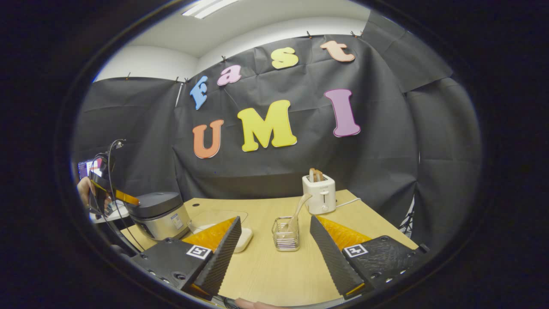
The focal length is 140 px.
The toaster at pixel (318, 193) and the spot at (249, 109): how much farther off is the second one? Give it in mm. around 328 mm
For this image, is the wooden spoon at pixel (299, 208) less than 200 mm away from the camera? no
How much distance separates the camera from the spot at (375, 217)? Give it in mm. around 406 mm
